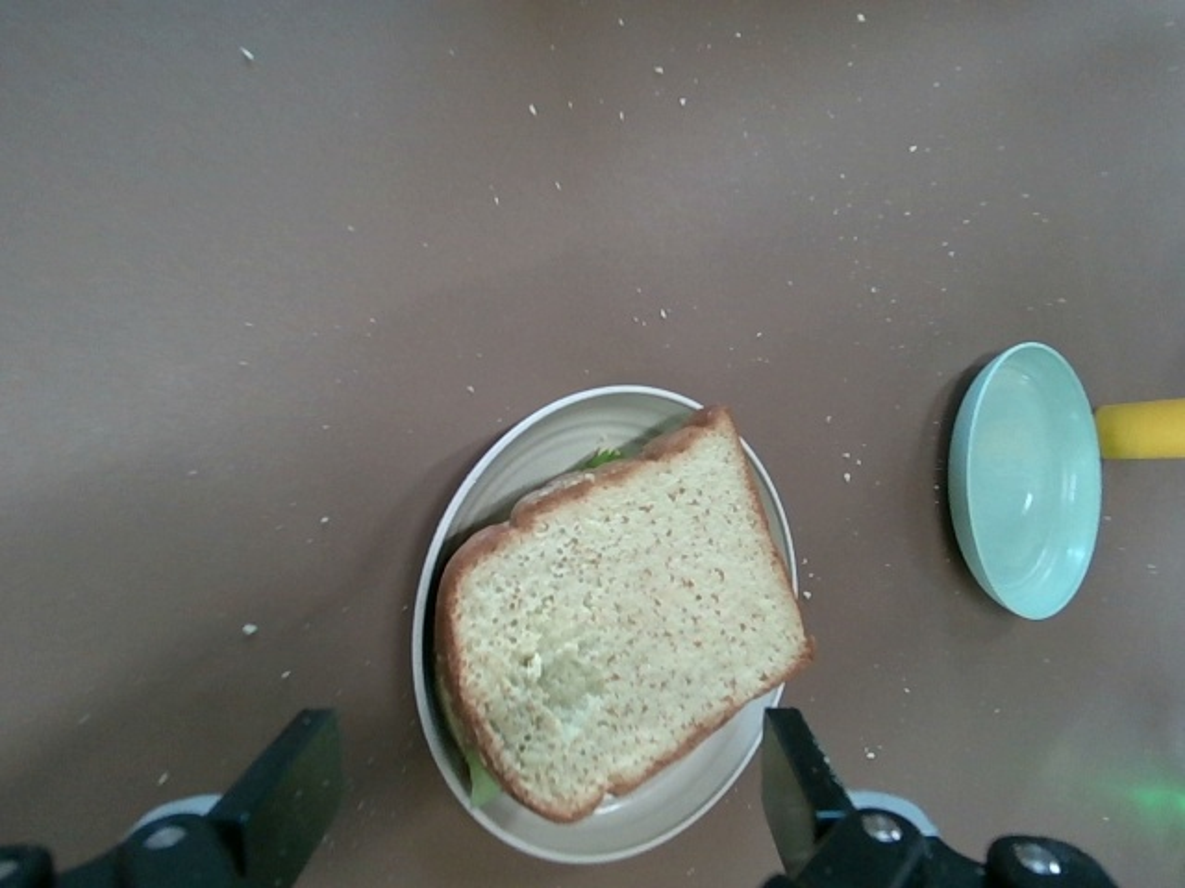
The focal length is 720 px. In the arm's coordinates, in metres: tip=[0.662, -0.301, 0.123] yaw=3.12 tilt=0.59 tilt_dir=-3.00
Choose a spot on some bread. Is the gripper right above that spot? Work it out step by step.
Bread: pixel (611, 620)
Spot straight below the gripper: (385, 620)
Offset right in the picture ≈ 0.066 m
Offset up in the picture ≈ 0.000 m
Picture right, in the arm's axes = (cos(yaw), sin(yaw)) = (cos(3.12), sin(3.12)) = (-1.000, 0.022)
Picture up, in the arm's axes = (-sin(yaw), cos(yaw)) = (-0.022, -1.000)
Move = offset right × picture right + offset up × picture up = 0.066 × (-1.000, 0.022) + 0.000 × (-0.022, -1.000) = (-0.066, 0.001) m
New position = tip + move = (0.662, -0.301) + (-0.066, 0.001) = (0.596, -0.300) m
Length of the move = √((-0.066)² + 0.001²) = 0.066 m
Lined up (within 0.02 m)? 0.066 ≥ 0.02, so no
